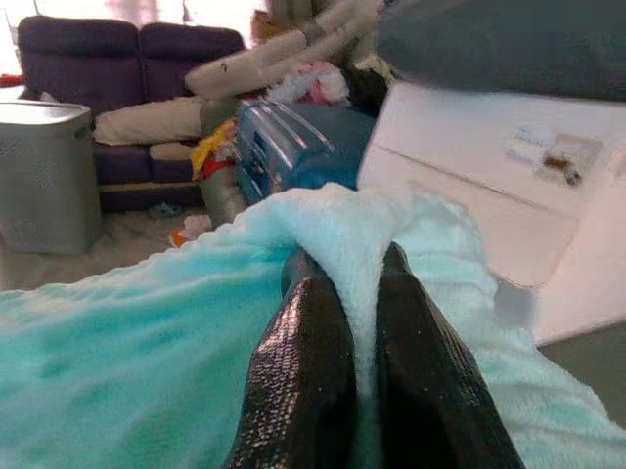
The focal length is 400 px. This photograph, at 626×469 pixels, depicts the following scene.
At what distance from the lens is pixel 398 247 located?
8.8 centimetres

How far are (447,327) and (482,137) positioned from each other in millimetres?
471

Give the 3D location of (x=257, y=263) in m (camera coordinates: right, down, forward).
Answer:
(-0.016, 0.009, 0.113)

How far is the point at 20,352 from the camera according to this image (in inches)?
4.03

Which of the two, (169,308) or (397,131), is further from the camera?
(397,131)

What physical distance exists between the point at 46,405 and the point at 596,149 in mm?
447

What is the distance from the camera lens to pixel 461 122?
0.51 m

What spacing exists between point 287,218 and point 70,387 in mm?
66

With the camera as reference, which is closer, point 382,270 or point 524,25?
point 382,270

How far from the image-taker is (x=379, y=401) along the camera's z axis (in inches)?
2.48

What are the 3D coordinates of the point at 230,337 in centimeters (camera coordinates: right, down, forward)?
(-2.2, 2.8, 10.2)

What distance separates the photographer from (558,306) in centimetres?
46.6

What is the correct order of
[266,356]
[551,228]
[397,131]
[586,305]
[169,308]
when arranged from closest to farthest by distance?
[266,356], [169,308], [551,228], [586,305], [397,131]

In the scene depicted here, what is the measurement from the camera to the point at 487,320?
118 millimetres

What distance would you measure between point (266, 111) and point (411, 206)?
95.5cm

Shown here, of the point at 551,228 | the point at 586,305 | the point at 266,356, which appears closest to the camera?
the point at 266,356

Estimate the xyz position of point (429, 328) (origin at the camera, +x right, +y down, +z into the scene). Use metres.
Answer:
(0.018, 0.016, 0.063)

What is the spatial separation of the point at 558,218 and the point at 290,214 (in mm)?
382

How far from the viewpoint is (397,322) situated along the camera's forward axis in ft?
0.21

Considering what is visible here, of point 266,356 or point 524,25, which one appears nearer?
point 266,356

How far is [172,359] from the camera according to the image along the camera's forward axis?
0.10 m

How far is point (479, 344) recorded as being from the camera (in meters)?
0.11

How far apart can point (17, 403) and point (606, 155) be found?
1.474ft
